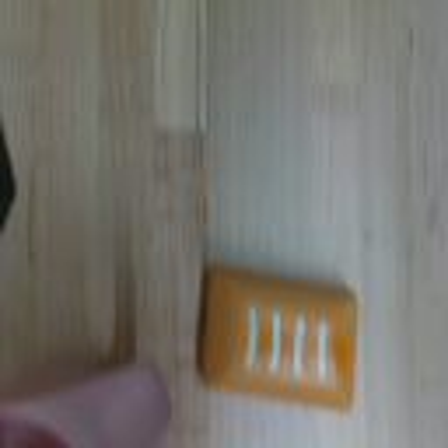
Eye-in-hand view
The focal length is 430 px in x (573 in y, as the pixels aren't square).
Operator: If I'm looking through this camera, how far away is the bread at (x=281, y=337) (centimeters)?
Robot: Maybe 25.1 centimeters.
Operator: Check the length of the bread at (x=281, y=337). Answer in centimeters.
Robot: 9.0 centimeters, roughly.
